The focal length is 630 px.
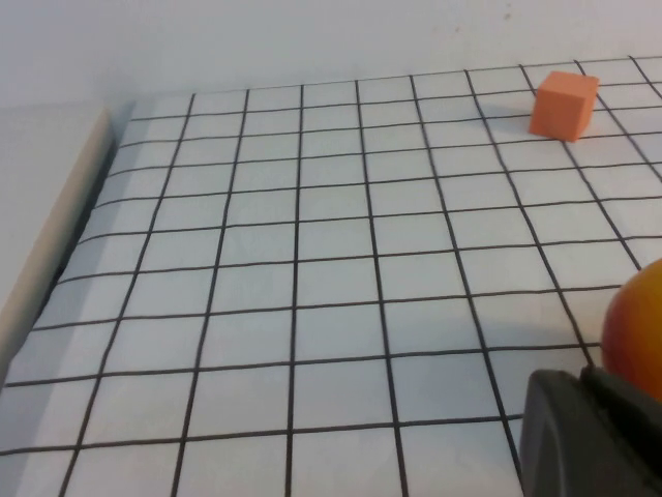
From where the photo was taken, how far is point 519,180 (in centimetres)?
39.1

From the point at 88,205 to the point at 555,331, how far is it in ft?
0.987

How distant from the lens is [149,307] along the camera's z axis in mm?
321

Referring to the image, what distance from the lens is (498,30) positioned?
1.625 ft

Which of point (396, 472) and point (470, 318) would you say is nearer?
point (396, 472)

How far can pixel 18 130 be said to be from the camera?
1.512 feet

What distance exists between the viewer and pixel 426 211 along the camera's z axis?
0.371 metres

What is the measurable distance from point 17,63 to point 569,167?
40.3cm

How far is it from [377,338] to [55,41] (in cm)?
34.5

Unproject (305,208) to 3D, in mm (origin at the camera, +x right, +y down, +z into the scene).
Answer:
(-17, -28, 380)

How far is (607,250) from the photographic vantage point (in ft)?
1.109

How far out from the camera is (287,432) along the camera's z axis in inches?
10.27

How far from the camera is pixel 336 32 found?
1.593 feet

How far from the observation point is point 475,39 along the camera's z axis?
498mm

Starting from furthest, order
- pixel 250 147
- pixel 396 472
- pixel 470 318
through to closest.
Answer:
pixel 250 147 → pixel 470 318 → pixel 396 472

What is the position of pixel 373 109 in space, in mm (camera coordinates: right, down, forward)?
(30, -109, 471)

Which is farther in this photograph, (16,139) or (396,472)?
(16,139)

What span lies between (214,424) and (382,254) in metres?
0.131

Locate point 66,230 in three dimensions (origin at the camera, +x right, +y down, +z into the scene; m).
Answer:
(-0.162, -0.015, 0.387)

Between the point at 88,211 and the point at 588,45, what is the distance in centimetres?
40.1

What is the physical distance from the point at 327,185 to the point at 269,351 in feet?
0.453

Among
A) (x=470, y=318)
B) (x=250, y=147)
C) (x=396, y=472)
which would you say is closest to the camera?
(x=396, y=472)

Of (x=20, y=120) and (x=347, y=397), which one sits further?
(x=20, y=120)
